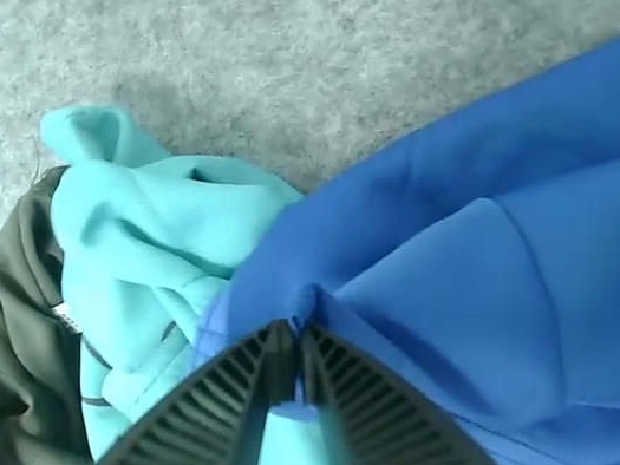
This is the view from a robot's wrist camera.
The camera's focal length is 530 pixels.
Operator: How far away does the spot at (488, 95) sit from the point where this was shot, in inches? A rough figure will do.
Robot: 7 in
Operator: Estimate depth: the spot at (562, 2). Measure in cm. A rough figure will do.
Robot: 19 cm
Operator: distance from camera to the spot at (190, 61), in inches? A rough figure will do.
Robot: 9 in
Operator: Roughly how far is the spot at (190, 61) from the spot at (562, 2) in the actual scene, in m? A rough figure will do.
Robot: 0.14 m
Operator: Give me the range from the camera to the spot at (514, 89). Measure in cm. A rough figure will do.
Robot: 18 cm
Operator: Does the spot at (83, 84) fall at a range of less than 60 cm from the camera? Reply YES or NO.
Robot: YES
